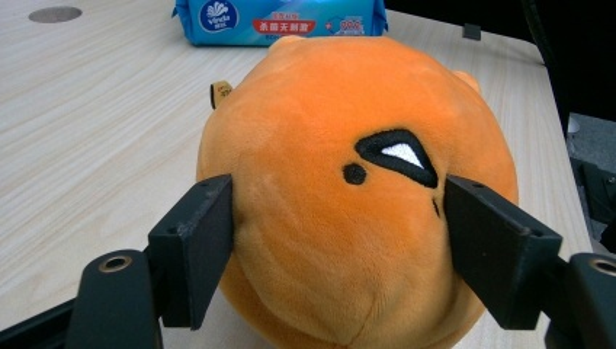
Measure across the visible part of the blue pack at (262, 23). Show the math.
True size ≈ 20.4 cm
Edges: (182, 23), (387, 23)
Size in the image = 387 − 182 = 205 px
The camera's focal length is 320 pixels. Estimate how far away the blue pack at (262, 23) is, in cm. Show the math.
Depth = focal length × true size ÷ size in the image = 320 × 20.4 ÷ 205 = 31.8 cm
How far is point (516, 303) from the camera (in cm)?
6.4
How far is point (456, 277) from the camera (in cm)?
8.2
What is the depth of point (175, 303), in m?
0.064
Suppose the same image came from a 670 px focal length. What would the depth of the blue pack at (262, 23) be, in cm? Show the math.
Depth = focal length × true size ÷ size in the image = 670 × 20.4 ÷ 205 = 66.7 cm
